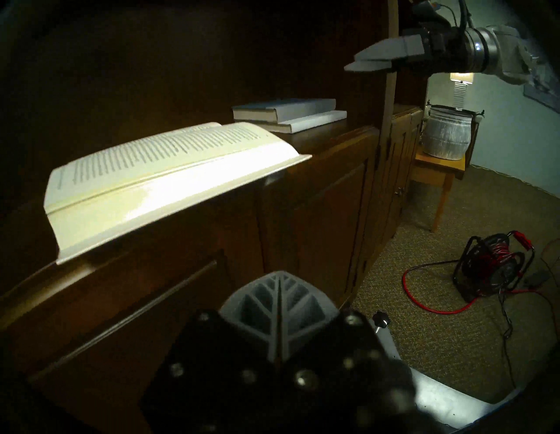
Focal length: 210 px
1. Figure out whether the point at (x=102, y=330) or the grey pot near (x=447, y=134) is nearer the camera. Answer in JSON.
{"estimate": "point at (x=102, y=330)"}
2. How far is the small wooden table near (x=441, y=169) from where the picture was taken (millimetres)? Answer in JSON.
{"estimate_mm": 1072}
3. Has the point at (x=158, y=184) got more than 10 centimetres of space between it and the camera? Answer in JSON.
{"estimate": true}
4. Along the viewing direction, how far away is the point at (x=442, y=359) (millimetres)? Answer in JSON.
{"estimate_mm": 669}
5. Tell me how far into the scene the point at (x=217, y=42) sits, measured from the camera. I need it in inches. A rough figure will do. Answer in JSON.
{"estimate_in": 17}
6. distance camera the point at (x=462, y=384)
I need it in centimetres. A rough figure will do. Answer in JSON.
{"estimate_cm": 57}
